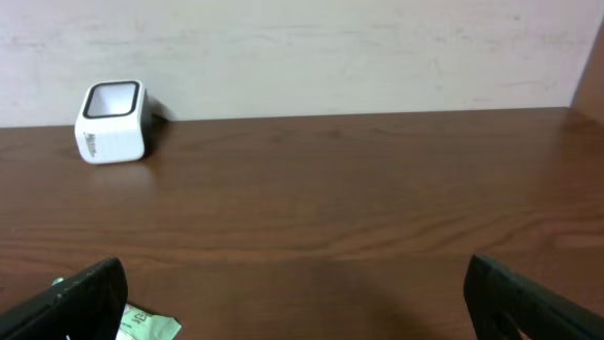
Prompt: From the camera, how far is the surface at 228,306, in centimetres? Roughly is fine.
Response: About 28 cm from the camera.

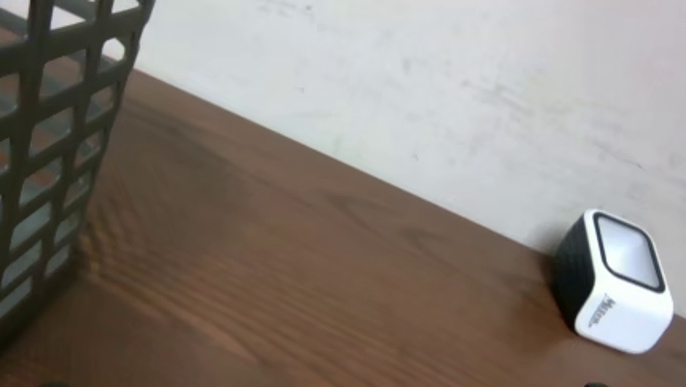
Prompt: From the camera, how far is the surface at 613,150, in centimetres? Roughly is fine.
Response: About 57 cm from the camera.

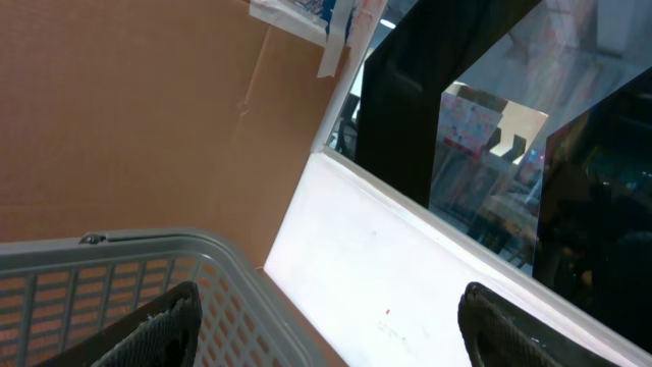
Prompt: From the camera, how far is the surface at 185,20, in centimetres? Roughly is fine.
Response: About 47 cm from the camera.

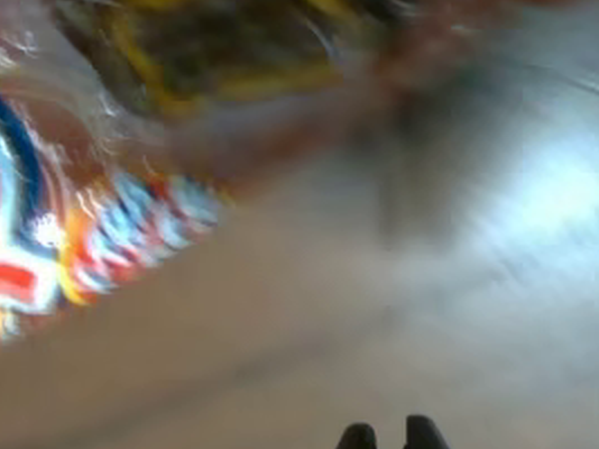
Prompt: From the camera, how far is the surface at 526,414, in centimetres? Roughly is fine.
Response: About 13 cm from the camera.

